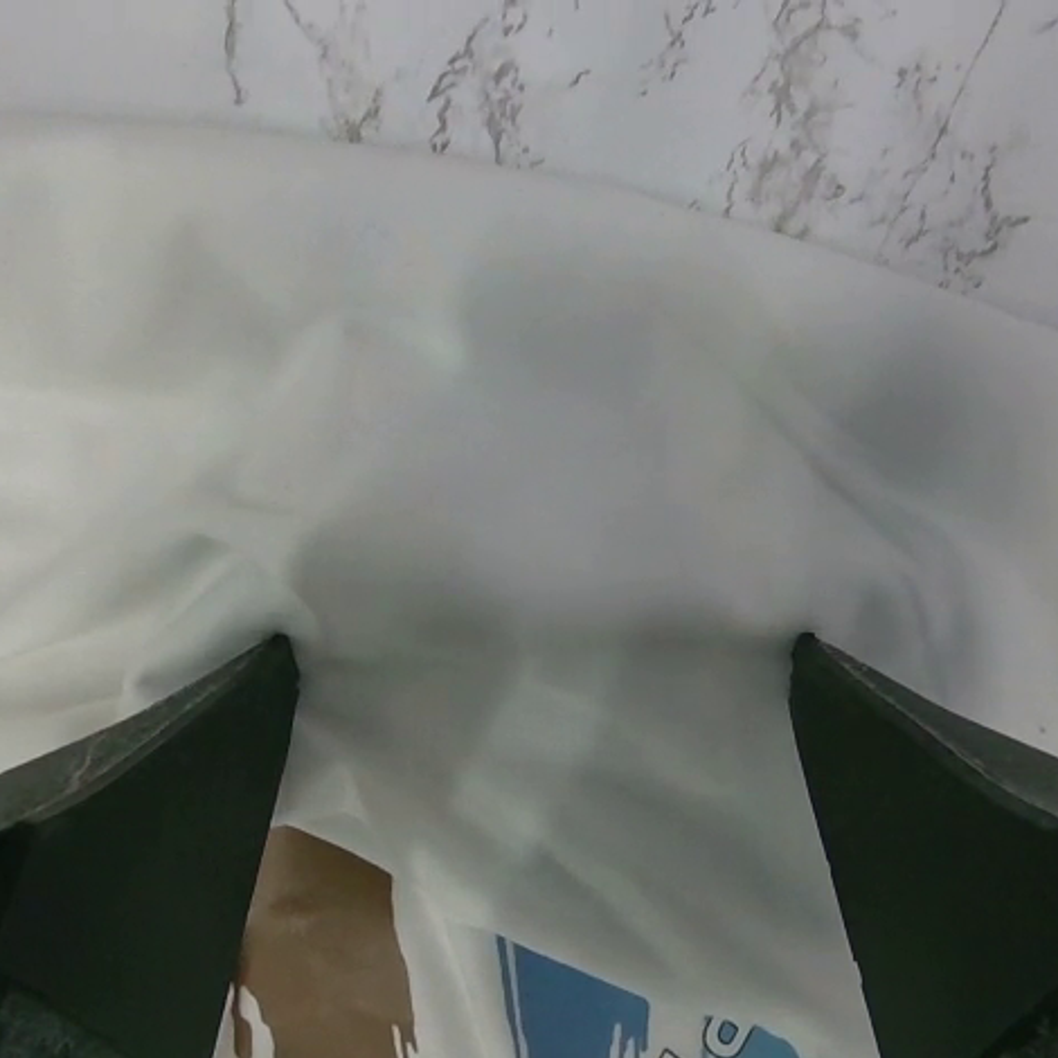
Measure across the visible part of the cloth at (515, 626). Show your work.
True size ~ 12.6 cm
Endpoints: (440, 908), (630, 197)
Size in pixels = sqrt((630 - 440)**2 + (908 - 197)**2) = 736 px
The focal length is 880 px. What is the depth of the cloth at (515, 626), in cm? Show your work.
Distance from the camera = focal length * true size / size in pixels = 880 * 12.6 / 736 = 15.1 cm
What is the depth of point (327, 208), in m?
0.147
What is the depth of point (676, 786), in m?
0.152
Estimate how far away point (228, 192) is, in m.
0.147
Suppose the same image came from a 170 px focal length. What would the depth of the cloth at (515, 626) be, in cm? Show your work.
Distance from the camera = focal length * true size / size in pixels = 170 * 12.6 / 736 = 2.9 cm
